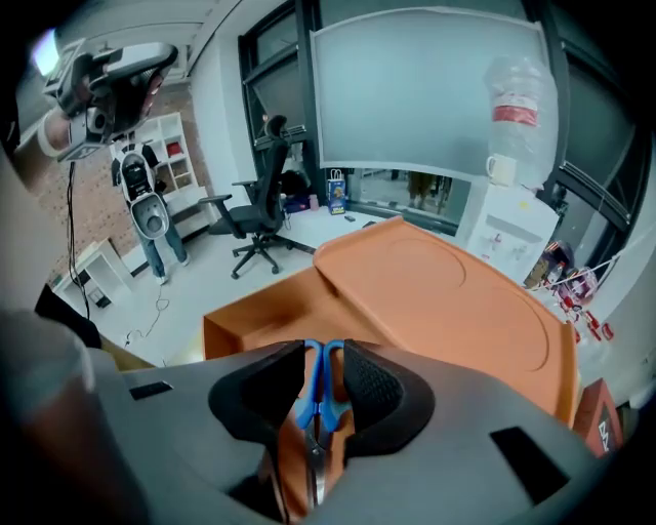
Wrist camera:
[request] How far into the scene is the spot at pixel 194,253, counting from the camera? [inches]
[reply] In camera coordinates, the spot at pixel 194,253 has a depth of 66.6 inches.
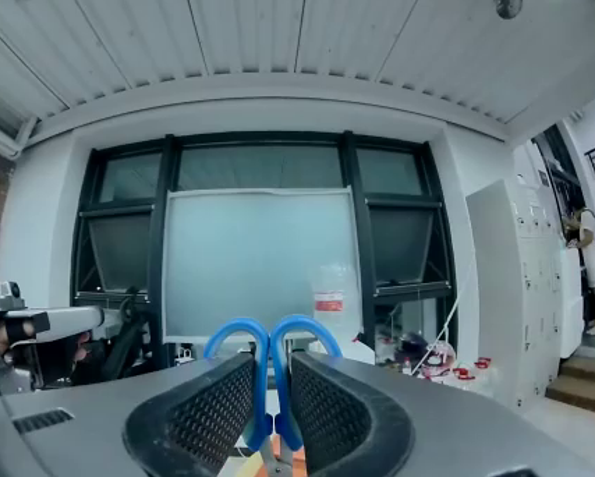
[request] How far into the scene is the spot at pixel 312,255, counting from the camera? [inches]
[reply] In camera coordinates, the spot at pixel 312,255 has a depth of 66.4 inches.
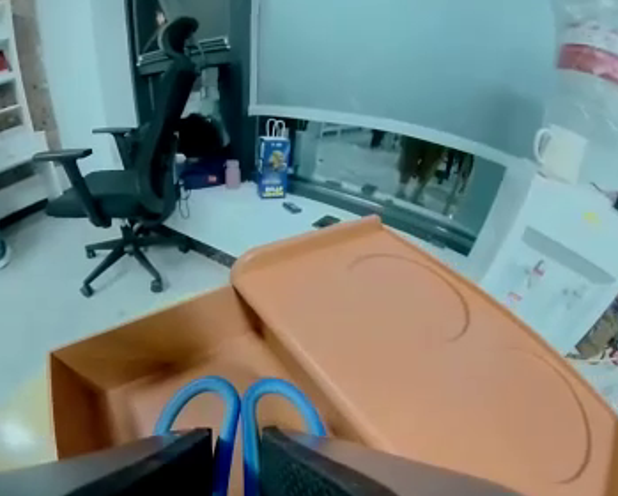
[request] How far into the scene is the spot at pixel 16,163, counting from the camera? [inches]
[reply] In camera coordinates, the spot at pixel 16,163 has a depth of 47.8 inches.
